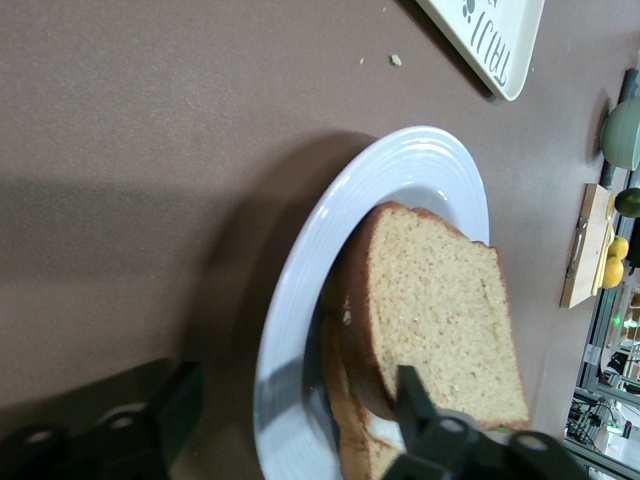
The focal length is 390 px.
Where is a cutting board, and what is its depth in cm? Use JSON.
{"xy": [592, 227], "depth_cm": 74.1}
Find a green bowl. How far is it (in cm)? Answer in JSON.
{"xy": [621, 129], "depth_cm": 67.0}
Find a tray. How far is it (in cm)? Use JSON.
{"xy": [492, 32], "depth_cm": 30.0}
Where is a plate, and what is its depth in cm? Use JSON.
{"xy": [416, 167], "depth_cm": 20.0}
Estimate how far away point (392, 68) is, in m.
0.220
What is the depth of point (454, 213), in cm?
24.8
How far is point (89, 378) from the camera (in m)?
0.131
